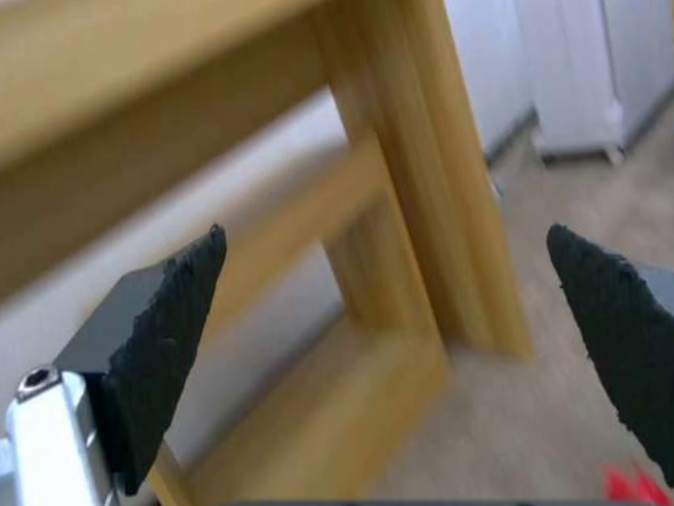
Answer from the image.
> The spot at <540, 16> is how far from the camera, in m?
about 1.300m
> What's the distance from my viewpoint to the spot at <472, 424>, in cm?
about 73.2cm
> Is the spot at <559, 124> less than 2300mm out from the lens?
yes
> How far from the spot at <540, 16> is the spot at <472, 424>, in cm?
about 111.9cm
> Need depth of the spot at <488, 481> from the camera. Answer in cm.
about 64.3cm
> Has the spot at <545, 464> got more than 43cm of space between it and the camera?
yes
